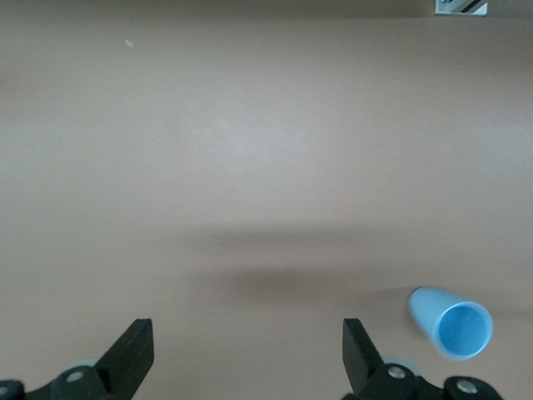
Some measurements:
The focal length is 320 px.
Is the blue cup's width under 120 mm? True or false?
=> true
